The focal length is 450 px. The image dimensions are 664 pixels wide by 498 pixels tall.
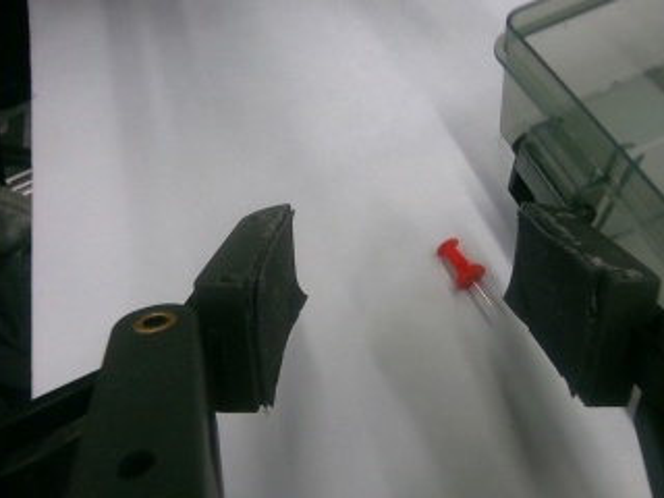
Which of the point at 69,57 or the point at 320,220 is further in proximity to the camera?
the point at 69,57

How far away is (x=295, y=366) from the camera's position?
0.125 m

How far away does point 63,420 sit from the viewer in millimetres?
66

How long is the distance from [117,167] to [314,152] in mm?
78

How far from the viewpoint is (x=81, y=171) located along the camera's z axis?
0.599ft

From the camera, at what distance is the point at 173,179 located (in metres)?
0.168

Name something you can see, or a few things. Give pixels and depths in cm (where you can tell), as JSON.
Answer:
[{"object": "clear grey compartment box", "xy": [660, 133]}, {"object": "small red pushpin", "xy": [461, 266], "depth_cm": 11.9}]

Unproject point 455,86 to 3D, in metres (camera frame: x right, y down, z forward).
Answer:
(0.044, -0.057, 0.155)

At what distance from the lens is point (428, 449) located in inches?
4.22

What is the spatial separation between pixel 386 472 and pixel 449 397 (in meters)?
0.023

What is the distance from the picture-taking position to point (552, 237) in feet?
0.250

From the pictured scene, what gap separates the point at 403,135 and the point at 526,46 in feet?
0.181

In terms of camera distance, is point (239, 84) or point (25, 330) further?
point (25, 330)

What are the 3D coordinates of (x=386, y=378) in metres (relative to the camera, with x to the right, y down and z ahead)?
(0.015, 0.034, 0.117)

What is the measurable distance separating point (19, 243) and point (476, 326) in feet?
1.142

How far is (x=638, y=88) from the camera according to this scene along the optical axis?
5.33 inches

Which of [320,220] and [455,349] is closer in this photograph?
[455,349]

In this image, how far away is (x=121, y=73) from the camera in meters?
0.205
